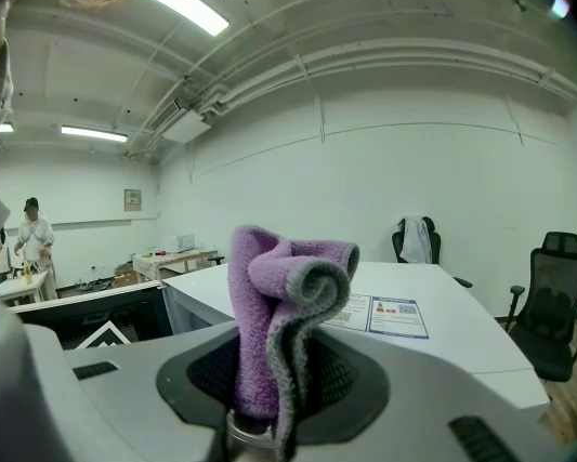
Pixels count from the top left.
measured depth of the spot at pixel (x=236, y=107): 2.39 m
measured distance the spot at pixel (x=252, y=180) to the spot at pixel (x=276, y=352): 2.38 m
viewer distance to the spot at pixel (x=276, y=352): 0.07 m
viewer distance to the spot at pixel (x=252, y=180): 2.26 m
the spot at pixel (x=348, y=337) z distance from camera: 0.08 m
